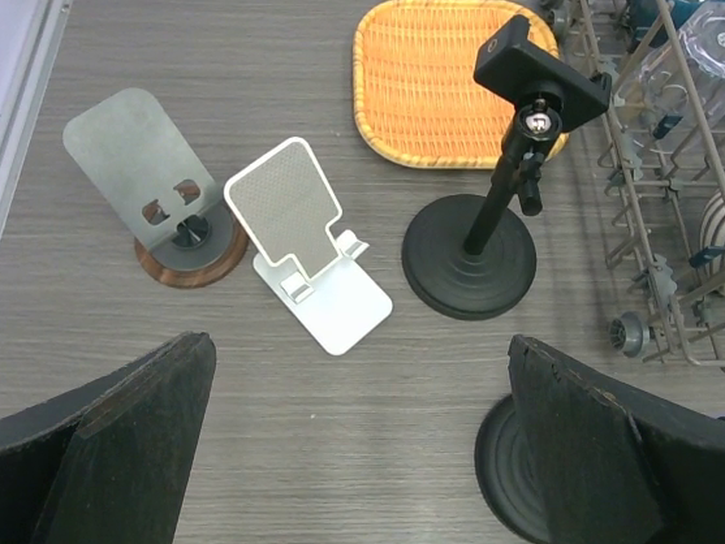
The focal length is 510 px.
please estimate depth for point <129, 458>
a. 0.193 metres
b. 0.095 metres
b
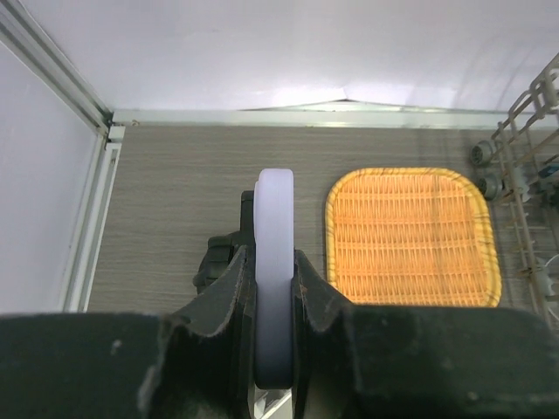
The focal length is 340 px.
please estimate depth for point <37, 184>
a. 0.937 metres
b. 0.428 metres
b
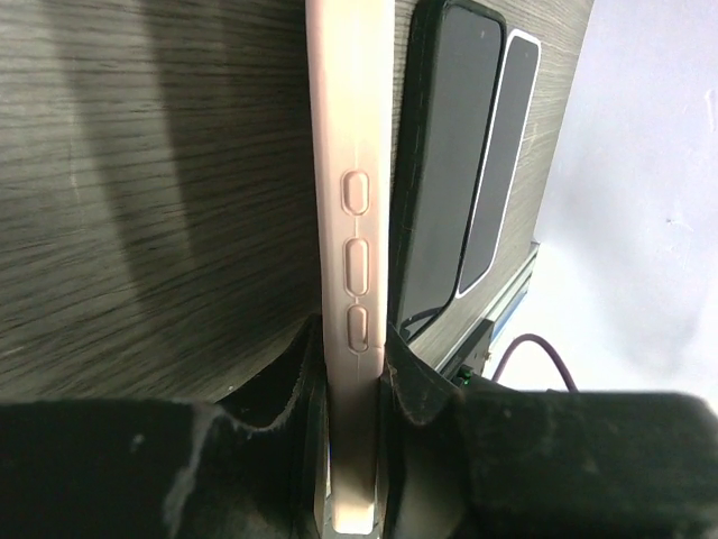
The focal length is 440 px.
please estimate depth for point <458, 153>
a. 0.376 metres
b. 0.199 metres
b
